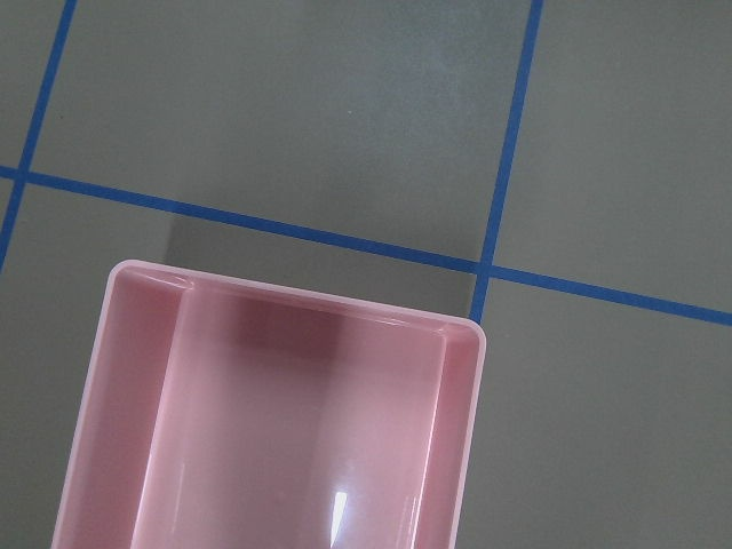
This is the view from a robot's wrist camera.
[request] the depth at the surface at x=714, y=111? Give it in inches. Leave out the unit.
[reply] 18
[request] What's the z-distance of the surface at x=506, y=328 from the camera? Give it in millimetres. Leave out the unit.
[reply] 434
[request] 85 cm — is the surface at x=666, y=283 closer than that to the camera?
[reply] Yes.
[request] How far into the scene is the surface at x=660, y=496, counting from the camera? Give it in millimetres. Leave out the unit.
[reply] 419
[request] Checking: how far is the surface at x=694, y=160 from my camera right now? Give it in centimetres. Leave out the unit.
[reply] 44
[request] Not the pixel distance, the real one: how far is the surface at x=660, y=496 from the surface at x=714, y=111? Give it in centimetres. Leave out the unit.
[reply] 32
